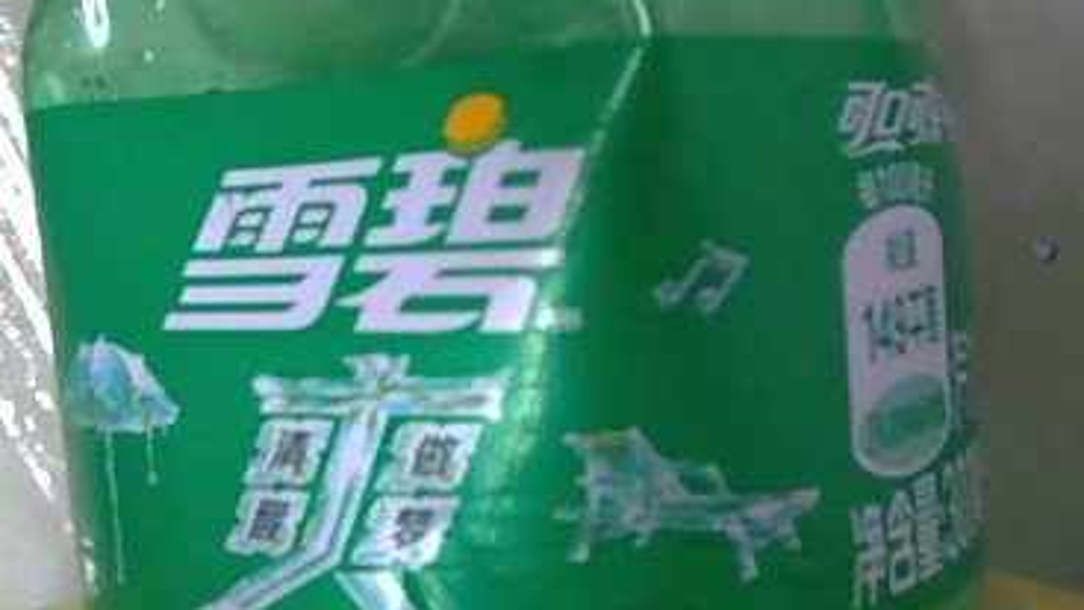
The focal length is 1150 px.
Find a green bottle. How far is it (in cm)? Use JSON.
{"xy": [490, 122], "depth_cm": 6.6}
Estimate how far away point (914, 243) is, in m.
0.076
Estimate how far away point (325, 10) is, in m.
0.069
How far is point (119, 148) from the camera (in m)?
0.071
